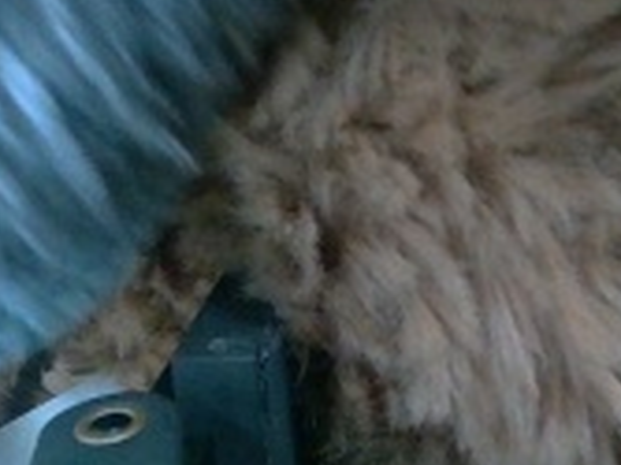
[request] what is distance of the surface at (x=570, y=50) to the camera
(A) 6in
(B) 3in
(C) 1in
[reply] (B) 3in
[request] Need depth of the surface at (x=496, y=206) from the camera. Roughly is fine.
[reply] 3in
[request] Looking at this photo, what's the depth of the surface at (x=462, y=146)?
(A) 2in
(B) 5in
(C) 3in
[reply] (C) 3in
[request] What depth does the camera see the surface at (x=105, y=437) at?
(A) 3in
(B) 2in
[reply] (A) 3in
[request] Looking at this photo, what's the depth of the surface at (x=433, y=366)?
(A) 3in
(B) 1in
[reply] (A) 3in
